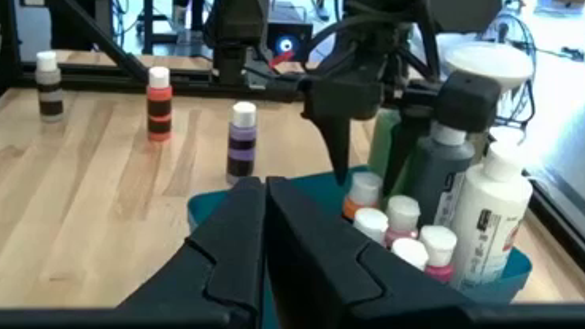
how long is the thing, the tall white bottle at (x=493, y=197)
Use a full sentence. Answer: The longest side of the tall white bottle at (x=493, y=197) is approximately 118 mm.
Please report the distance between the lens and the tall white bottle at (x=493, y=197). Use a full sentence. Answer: Looking through the camera, the tall white bottle at (x=493, y=197) is about 391 mm away.
